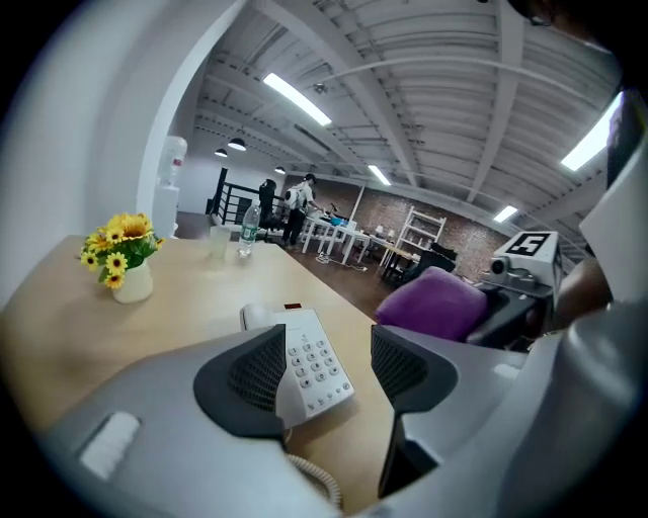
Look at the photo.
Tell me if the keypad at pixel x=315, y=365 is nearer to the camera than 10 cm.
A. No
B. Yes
A
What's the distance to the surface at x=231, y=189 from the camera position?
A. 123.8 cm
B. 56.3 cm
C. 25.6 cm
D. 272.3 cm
D
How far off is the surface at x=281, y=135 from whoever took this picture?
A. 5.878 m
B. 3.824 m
B
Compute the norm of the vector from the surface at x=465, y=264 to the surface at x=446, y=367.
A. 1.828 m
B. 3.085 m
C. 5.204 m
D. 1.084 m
C
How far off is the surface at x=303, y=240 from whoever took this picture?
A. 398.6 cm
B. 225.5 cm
A
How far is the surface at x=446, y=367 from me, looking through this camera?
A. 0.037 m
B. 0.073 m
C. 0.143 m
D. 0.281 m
A
